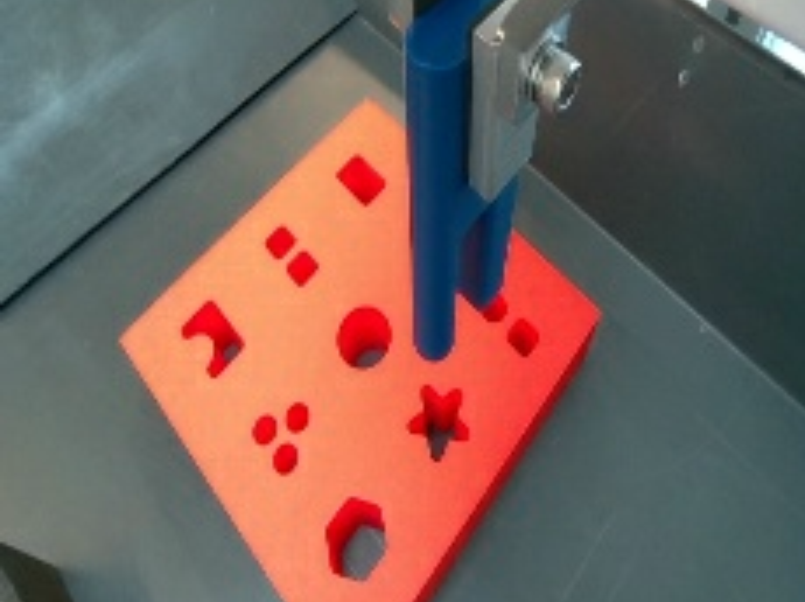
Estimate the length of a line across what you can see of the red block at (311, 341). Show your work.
Actual span ≈ 23.1 cm
Opposite edges: (214, 244), (481, 511)
Apparent span = √((481 - 214)² + (511 - 244)²) = 378 px
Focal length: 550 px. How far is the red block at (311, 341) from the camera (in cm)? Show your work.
Depth = focal length × actual span / apparent span = 550 × 23.1 / 378 = 33.6 cm
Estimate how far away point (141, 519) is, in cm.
35.8
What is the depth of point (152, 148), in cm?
47.6
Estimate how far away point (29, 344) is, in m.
0.413
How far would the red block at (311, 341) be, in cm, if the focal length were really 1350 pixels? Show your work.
Depth = focal length × actual span / apparent span = 1350 × 23.1 / 378 = 82.5 cm
